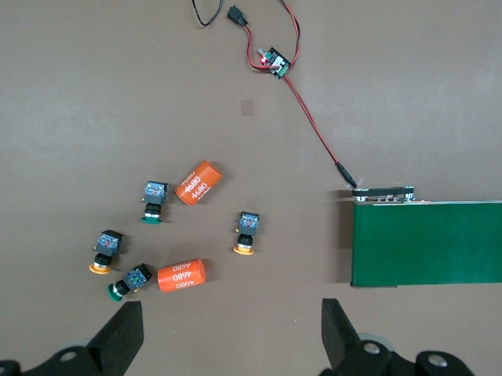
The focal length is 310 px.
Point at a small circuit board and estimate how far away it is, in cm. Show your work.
Position in the image: (271, 59)
Edge pixels: (259, 48), (286, 72)
Apparent size = √((286 − 259)² + (72 − 48)²) = 36 px
True size ≈ 6.5 cm
Distance from the camera = focal length × true size / apparent size = 310 × 6.5 / 36 = 56.0 cm
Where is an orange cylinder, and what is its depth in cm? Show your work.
Position in the image: (205, 176)
Edge pixels: (182, 199), (214, 167)
Apparent size = √((214 − 182)² + (199 − 167)²) = 45 px
True size ≈ 8.4 cm
Distance from the camera = focal length × true size / apparent size = 310 × 8.4 / 45 = 57.9 cm
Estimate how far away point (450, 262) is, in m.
0.538
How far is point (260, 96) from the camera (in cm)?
56.9
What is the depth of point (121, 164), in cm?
58.3
